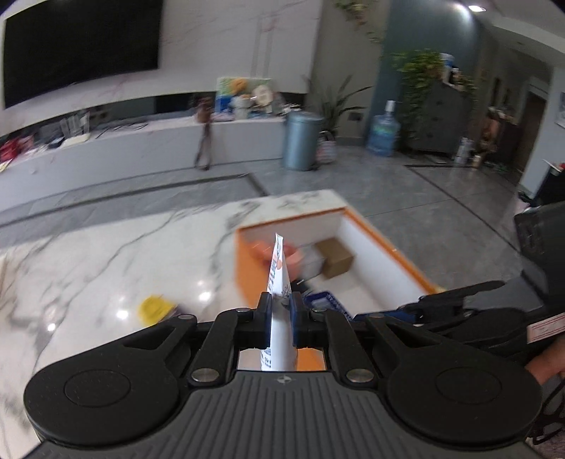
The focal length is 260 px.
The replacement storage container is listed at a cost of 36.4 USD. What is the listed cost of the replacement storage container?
36.4 USD
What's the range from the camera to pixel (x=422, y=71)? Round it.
7ft
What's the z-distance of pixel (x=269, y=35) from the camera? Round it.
5ft
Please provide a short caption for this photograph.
Gripper above a marble-patterned table
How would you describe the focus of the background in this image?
The background appears somewhat soft and blurred.
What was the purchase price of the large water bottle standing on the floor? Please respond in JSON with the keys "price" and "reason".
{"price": null, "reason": "The purchase price cannot be determined from the photo."}
